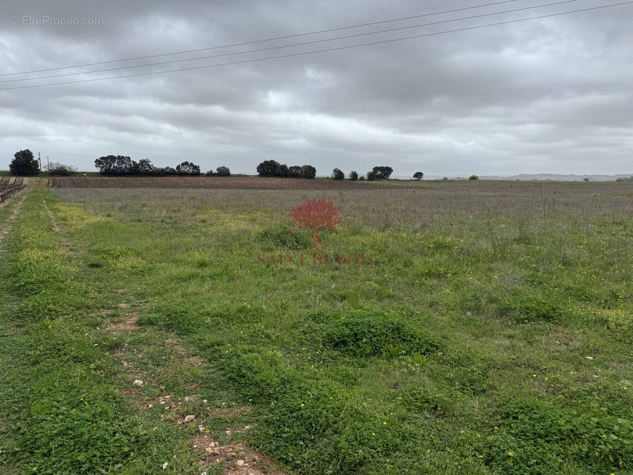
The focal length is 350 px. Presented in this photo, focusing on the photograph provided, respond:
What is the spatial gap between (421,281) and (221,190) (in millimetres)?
40452

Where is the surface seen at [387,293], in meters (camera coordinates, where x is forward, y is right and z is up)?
(7.13, 1.45, -1.13)

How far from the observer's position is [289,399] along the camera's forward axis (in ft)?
12.3

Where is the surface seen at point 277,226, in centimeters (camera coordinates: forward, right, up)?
(1282, -145, 40)

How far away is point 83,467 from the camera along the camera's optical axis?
287cm

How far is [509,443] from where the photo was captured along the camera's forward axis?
3139 millimetres

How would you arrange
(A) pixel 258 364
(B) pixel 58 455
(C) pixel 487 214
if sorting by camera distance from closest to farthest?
1. (B) pixel 58 455
2. (A) pixel 258 364
3. (C) pixel 487 214

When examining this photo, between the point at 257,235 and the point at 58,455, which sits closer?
the point at 58,455

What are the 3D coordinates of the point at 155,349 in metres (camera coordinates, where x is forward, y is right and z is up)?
(5.04, -2.32, -1.61)

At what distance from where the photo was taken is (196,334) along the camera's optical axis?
5434 mm

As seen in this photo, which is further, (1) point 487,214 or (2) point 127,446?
(1) point 487,214

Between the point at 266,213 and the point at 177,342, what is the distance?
46.5 feet

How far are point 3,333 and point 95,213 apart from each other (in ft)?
53.8

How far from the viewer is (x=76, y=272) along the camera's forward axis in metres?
8.40

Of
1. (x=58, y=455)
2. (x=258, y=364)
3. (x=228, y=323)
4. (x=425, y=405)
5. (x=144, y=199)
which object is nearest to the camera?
(x=58, y=455)

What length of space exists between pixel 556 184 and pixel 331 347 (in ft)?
255

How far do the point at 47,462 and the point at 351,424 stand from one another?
8.60 ft

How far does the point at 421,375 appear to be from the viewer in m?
4.25

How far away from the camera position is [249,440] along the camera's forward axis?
11.0 ft

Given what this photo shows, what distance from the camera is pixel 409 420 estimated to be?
3.53 meters

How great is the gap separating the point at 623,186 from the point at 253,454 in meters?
70.8

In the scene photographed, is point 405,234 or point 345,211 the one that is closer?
point 405,234

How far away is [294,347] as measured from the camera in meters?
5.00
